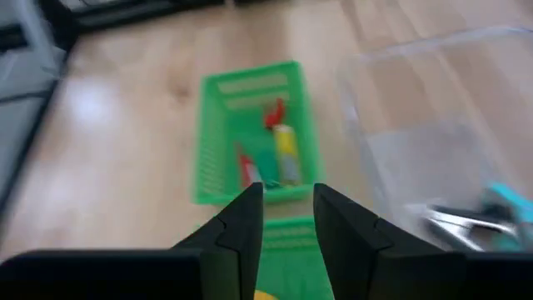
(1) Give the two-axis move, ignoring depth, that centers the gripper on the green basket at (237, 92).
[A] left: 4.4 cm, then up: 0.7 cm [B] right: 4.4 cm, then up: 0.7 cm
Solution: [A] left: 4.4 cm, then up: 0.7 cm
(2) What distance along the pointing axis separates the jaws from the green basket at (237, 92)?
[A] 41.0 cm [B] 12.4 cm [C] 22.5 cm
Solution: [C] 22.5 cm
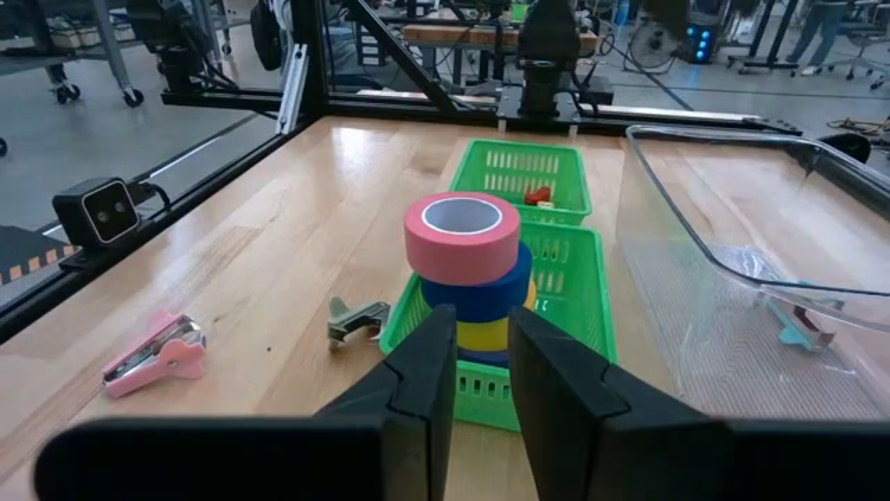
(3) Give the two-axis move, ignoring depth, that centers the gripper on the pink stapler.
[A] left: 16.9 cm, then up: 9.0 cm [B] right: 16.9 cm, then down: 9.0 cm [C] right: 16.9 cm, then up: 9.0 cm [D] left: 16.9 cm, then down: 9.0 cm
Solution: [D] left: 16.9 cm, then down: 9.0 cm
(4) What distance along the pointing axis separates the jaws from the green basket at (566, 245)?
[A] 21.1 cm [B] 14.7 cm
Solution: [A] 21.1 cm
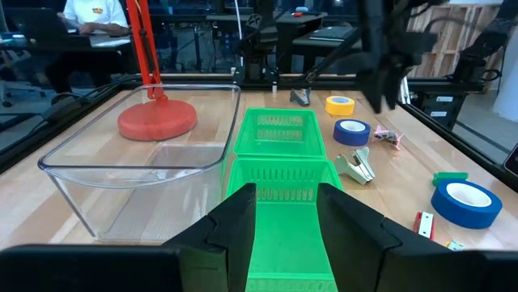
(5) Give the two-axis move, ignoring depth, that centers the gripper on the blue tape roll at (464, 203).
[A] right: 22.9 cm, then down: 10.9 cm [B] right: 22.9 cm, then up: 10.9 cm [C] left: 22.9 cm, then down: 10.9 cm [D] left: 22.9 cm, then up: 10.9 cm
Solution: [A] right: 22.9 cm, then down: 10.9 cm
(6) What distance along the pointing axis separates the jaws from the blue tape roll at (464, 203)?
[A] 16.9 cm [B] 36.9 cm [C] 7.7 cm [D] 3.5 cm
Solution: [A] 16.9 cm
